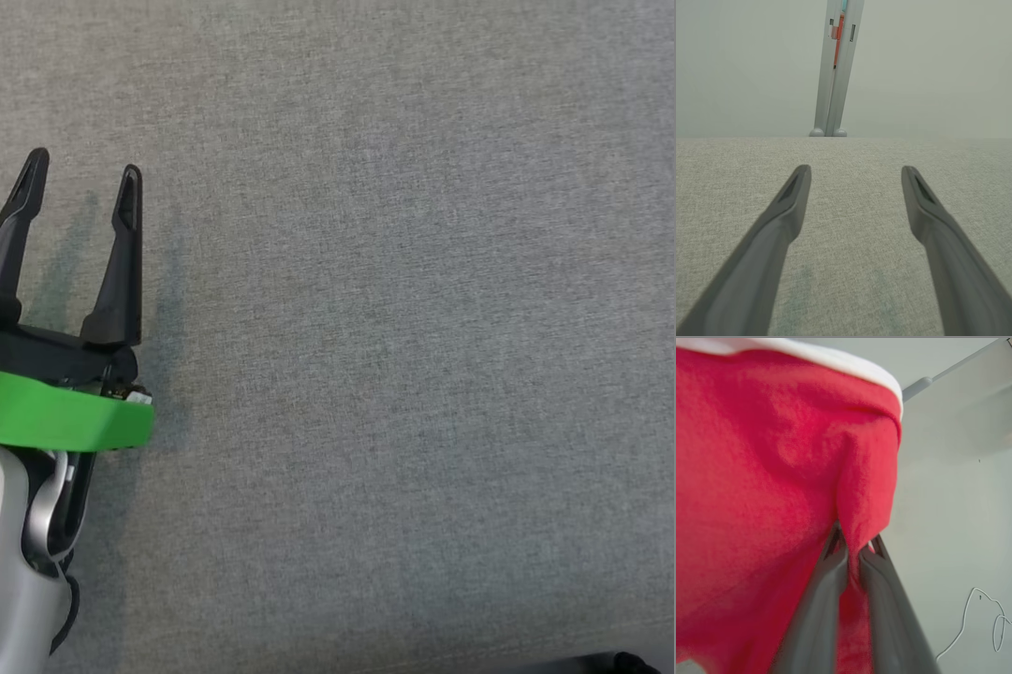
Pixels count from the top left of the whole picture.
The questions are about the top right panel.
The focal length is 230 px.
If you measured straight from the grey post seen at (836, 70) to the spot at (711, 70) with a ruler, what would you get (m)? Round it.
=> About 0.27 m, straight-line.
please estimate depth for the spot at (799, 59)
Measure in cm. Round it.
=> 51 cm, roughly.
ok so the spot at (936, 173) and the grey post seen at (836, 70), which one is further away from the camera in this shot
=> The grey post seen at (836, 70), I'd say.
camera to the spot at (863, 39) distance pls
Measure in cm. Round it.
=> I'd estimate 52 cm.
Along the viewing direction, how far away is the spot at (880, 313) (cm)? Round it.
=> It's 13 cm away.
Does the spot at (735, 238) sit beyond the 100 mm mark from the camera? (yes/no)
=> Yes.
